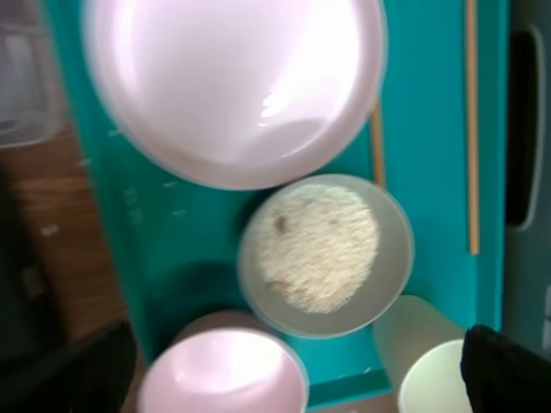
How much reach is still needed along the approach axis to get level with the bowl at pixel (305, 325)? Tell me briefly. It's 14.5 centimetres.
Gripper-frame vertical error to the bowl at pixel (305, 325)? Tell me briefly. Go 13.4 centimetres down.
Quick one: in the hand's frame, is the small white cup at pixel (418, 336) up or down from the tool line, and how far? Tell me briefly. Move 12.5 centimetres down.
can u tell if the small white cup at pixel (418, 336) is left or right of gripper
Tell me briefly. Right, I think.
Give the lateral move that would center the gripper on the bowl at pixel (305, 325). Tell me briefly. Looks like 0.4 centimetres right.
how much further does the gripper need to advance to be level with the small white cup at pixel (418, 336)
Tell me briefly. 12.5 centimetres or so.
